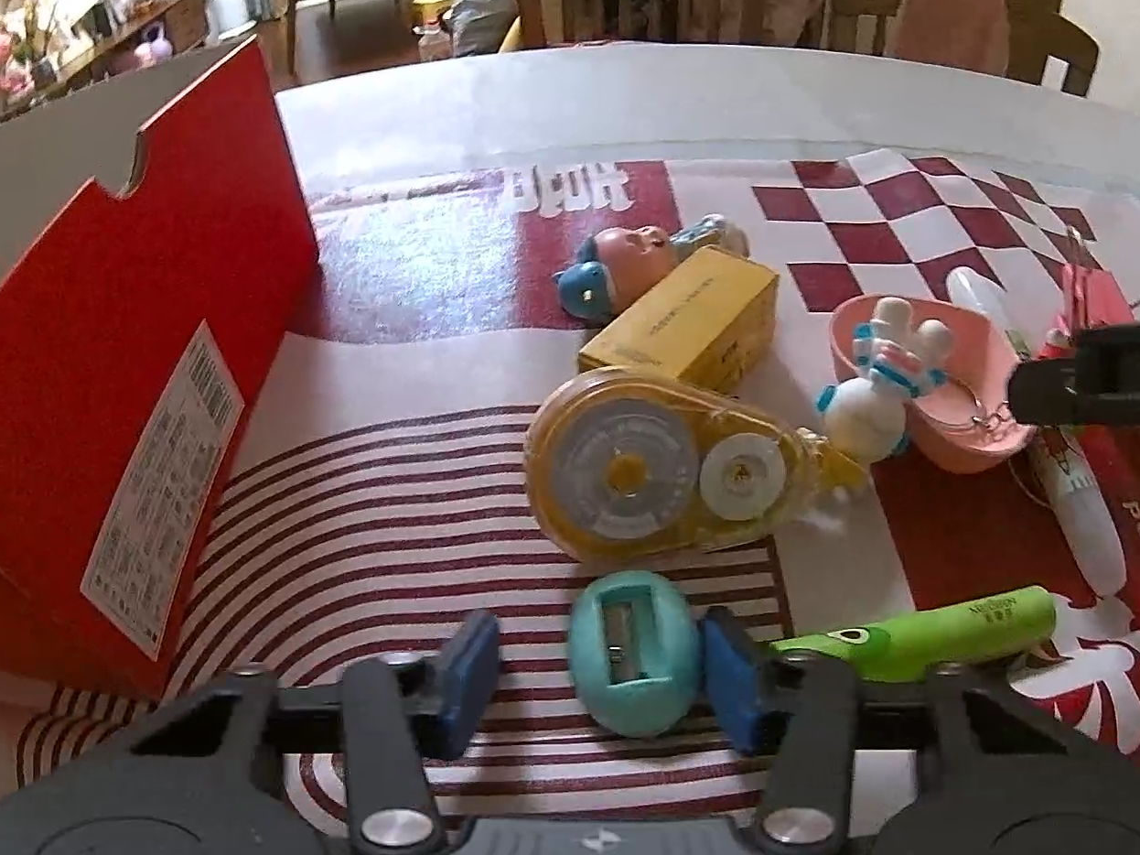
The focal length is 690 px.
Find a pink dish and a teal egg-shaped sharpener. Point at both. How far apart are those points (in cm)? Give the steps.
Pink dish: at (960, 436), depth ≈ 18.3 cm
Teal egg-shaped sharpener: at (634, 659), depth ≈ 14.0 cm
Gap across the image ≈ 11.1 cm
Depth gap = 18.3 - 14.0 = 4.3 cm
Straight-line distance = sqrt(gap across the image^2 + depth gap^2) = sqrt(11.1^2 + 4.3^2) = 11.9 cm
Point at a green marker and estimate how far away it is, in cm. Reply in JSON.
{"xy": [1000, 626], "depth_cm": 14.8}
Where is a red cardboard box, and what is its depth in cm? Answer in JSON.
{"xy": [85, 287], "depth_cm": 12.7}
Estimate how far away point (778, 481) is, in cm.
17.3
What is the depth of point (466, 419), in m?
0.213
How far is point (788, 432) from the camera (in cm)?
17.3
